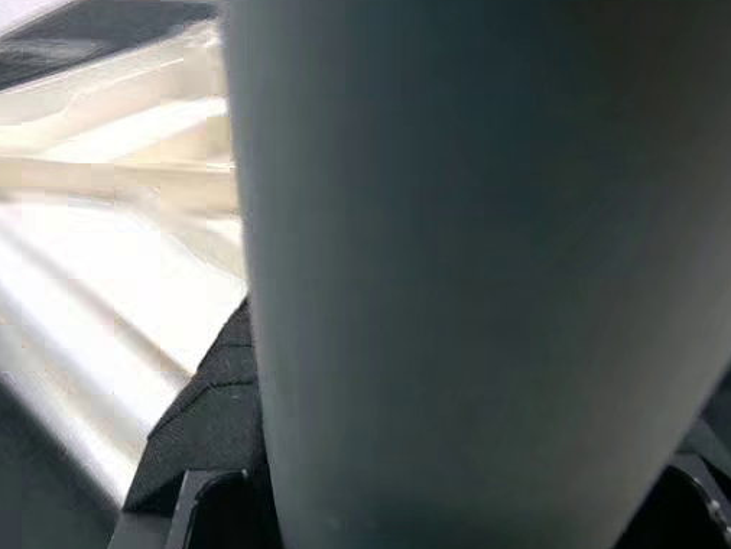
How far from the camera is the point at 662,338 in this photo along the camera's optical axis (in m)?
0.051

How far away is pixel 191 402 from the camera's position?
6.6 centimetres

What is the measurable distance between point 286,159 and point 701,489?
0.178ft

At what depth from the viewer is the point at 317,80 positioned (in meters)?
0.043

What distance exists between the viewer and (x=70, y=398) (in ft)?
0.733

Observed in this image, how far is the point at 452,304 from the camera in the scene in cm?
4.9

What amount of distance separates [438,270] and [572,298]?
0.43 inches

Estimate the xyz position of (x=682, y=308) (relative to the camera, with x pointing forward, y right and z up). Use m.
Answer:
(0.050, 0.026, -0.003)

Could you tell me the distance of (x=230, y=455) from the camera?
0.060 metres

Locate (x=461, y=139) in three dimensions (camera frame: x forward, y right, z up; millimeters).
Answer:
(42, 7, 10)

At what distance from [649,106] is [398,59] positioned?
0.017 meters

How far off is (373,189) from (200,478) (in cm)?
3.5

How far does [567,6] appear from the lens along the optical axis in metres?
0.036

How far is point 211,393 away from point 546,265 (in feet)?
0.133

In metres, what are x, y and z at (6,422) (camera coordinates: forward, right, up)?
(0.245, -0.153, -0.063)

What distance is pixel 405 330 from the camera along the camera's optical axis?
0.051m

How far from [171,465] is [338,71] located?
43 mm

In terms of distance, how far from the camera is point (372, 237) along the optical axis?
0.048 m
